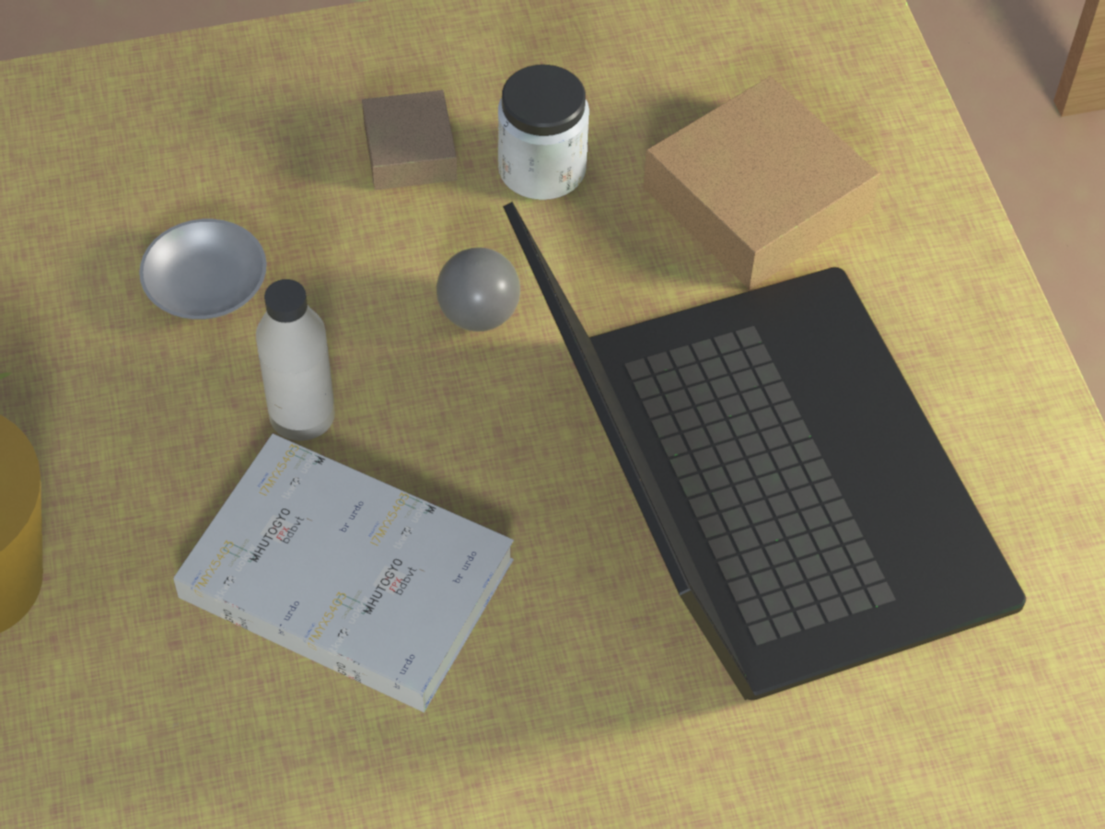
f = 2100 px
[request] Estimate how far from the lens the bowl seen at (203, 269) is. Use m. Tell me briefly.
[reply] The depth of the bowl seen at (203, 269) is 1.71 meters.
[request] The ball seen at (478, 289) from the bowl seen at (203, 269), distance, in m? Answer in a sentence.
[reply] Between the ball seen at (478, 289) and the bowl seen at (203, 269), the distance is 0.24 meters.
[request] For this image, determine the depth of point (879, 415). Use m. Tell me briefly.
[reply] Point (879, 415) lies at roughly 1.63 meters from the camera.
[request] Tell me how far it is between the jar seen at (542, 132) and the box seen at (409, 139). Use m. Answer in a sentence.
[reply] The box seen at (409, 139) lies at a distance from the jar seen at (542, 132) of about 0.13 meters.
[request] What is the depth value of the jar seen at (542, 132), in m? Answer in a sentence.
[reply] In this image, the depth of the jar seen at (542, 132) is roughly 1.69 meters.
